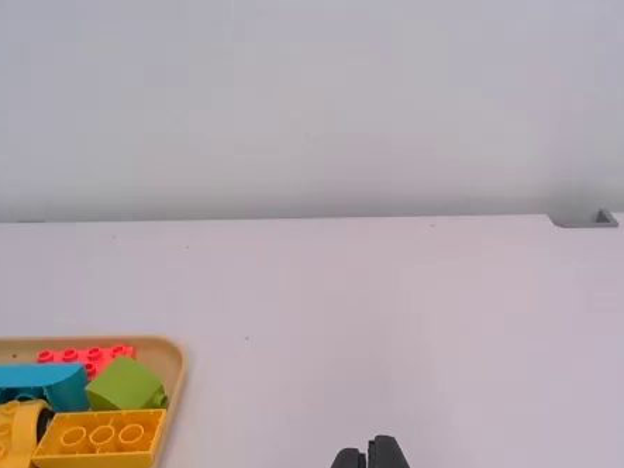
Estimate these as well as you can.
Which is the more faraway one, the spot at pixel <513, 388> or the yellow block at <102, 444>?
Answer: The spot at pixel <513, 388>.
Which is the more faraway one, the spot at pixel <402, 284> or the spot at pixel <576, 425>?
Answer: The spot at pixel <402, 284>.
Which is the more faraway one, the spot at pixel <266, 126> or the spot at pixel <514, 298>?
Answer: The spot at pixel <266, 126>.
